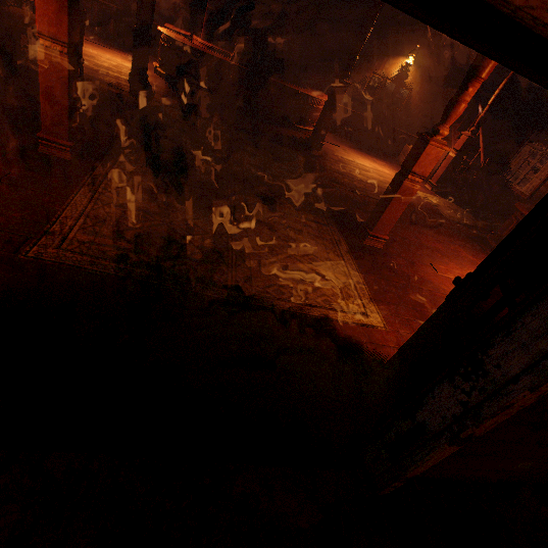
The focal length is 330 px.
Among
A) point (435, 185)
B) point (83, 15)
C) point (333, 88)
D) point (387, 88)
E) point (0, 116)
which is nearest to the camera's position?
point (0, 116)

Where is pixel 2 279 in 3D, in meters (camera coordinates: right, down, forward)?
(-1.97, 0.04, 2.31)

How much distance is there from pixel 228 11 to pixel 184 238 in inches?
375

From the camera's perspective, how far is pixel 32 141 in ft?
12.8

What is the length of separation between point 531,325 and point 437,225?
6.53 metres

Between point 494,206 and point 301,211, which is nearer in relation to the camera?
point 301,211

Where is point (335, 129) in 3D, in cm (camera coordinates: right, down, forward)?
(206, -488, 1111)

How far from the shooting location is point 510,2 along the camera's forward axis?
0.55 m

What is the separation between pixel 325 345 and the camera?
3063 millimetres

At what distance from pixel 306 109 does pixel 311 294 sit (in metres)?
7.49

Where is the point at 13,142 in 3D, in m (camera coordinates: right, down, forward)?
(-3.04, -1.54, 3.73)

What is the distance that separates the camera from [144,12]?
656 centimetres

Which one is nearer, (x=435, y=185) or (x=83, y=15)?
(x=83, y=15)

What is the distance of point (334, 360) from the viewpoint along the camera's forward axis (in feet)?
9.69

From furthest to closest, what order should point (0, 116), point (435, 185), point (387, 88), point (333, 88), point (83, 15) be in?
point (387, 88) → point (435, 185) → point (333, 88) → point (83, 15) → point (0, 116)

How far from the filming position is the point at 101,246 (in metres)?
2.93

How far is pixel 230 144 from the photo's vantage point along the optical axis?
634 centimetres

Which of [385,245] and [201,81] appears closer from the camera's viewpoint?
[385,245]

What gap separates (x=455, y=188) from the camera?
1062 centimetres

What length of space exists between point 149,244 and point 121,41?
10.2 metres

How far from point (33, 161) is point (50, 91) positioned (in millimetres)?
776

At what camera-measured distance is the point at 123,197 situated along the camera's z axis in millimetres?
3645

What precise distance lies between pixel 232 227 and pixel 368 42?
29.6 feet
